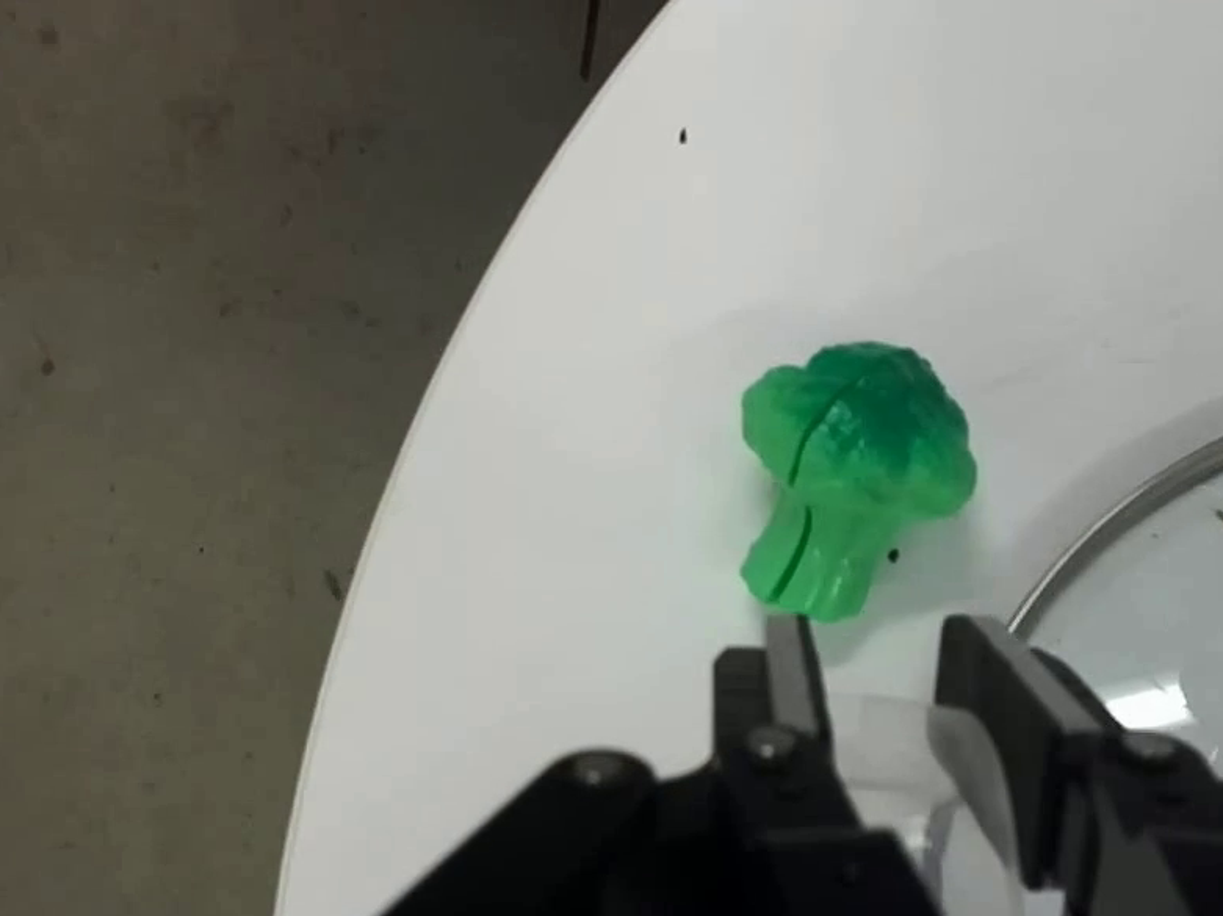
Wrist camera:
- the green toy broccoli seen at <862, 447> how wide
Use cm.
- Roughly 4.2 cm.
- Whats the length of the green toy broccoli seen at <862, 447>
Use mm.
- Roughly 59 mm.
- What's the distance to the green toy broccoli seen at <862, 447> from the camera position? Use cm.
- Roughly 23.3 cm.
